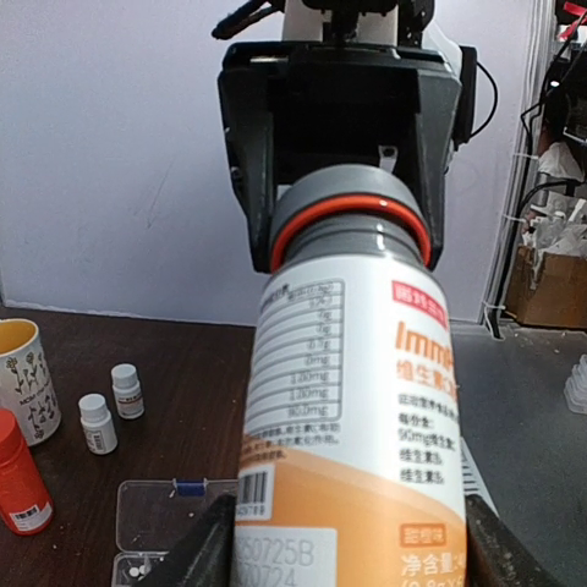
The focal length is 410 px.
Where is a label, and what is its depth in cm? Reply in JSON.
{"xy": [350, 455], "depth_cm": 6.8}
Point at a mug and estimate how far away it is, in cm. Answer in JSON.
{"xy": [10, 379], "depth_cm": 30.5}
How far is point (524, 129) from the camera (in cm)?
62.2
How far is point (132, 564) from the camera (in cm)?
25.7
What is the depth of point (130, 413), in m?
0.419
